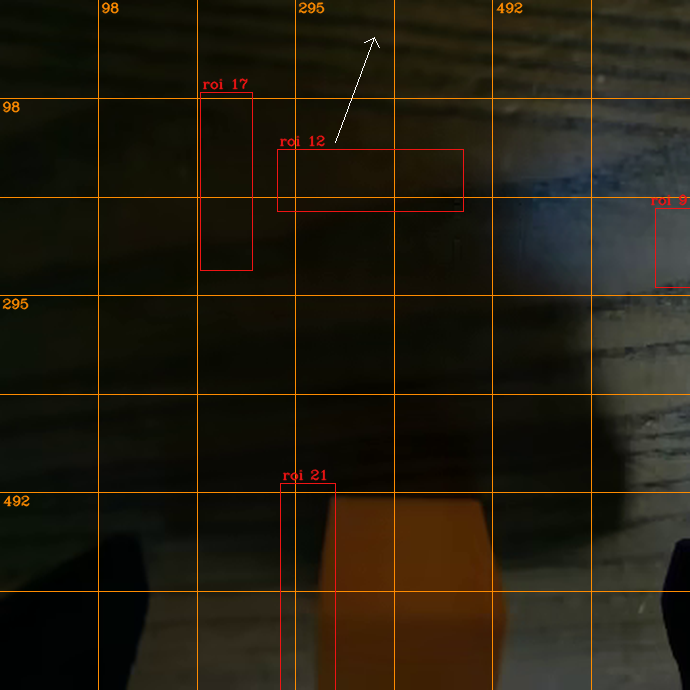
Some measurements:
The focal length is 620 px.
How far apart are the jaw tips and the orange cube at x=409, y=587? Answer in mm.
approximately 9mm
